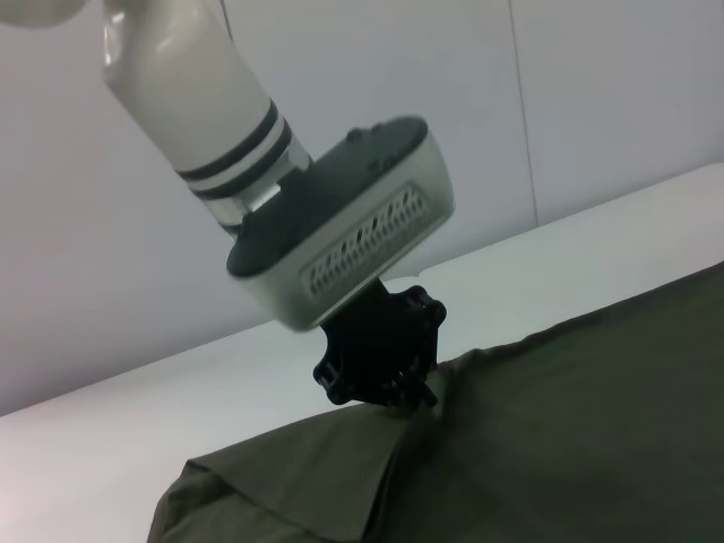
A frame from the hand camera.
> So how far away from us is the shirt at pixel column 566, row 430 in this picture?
Maybe 19.3 inches.
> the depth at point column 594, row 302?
I'd say 27.7 inches.
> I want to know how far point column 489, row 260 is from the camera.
Maybe 35.9 inches.
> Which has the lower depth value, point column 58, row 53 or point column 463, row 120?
Point column 58, row 53, by the look of it.
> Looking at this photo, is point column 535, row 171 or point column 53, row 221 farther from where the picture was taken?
Point column 535, row 171 is the more distant one.
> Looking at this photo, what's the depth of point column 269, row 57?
32.3 inches, roughly.
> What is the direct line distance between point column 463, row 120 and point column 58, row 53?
Around 19.8 inches, point to point.
